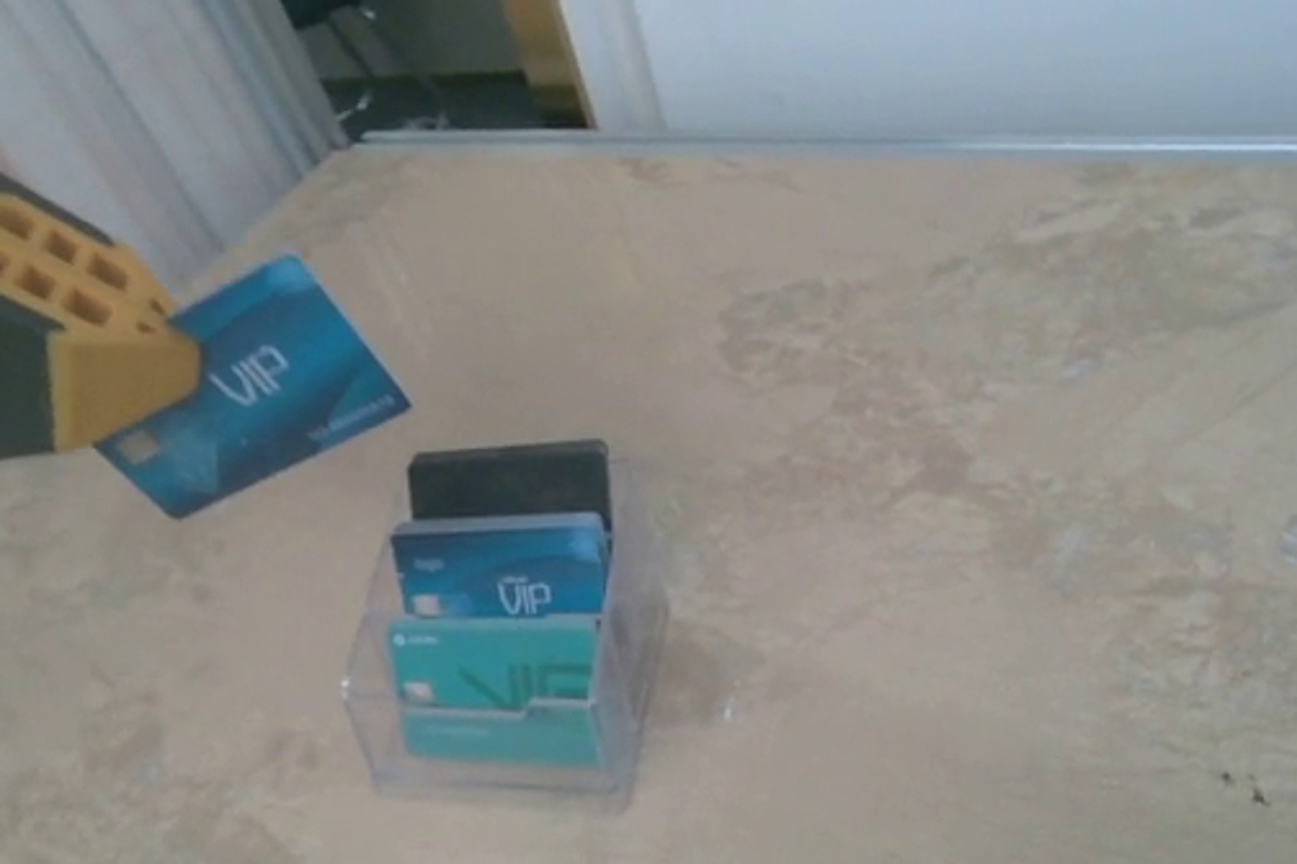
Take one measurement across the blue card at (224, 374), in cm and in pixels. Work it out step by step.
Actual size: about 5.1 cm
Edges: (186, 308), (278, 469)
Apparent size = sqrt((278 - 186)^2 + (469 - 308)^2) = 185 px
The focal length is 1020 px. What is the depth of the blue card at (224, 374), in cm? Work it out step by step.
Distance = focal length * actual size / apparent size = 1020 * 5.1 / 185 = 28.1 cm
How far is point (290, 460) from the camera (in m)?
0.29
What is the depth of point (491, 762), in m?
0.39
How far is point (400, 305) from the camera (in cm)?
65.3
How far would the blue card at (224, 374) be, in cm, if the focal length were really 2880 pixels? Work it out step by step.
Distance = focal length * actual size / apparent size = 2880 * 5.1 / 185 = 79.4 cm
